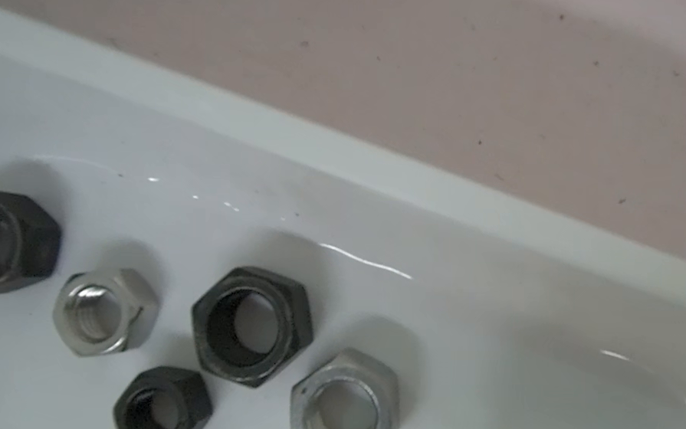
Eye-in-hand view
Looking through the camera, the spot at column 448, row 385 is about 12.6 cm away.
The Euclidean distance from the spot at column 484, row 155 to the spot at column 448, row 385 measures 5.6 cm.
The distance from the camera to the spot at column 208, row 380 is 13.9 cm.
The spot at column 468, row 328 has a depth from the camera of 12.6 cm.
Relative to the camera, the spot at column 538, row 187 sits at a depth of 12.8 cm.
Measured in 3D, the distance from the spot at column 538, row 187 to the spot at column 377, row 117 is 4.6 cm.
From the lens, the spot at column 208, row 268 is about 14.1 cm away.
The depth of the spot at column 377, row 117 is 13.9 cm.
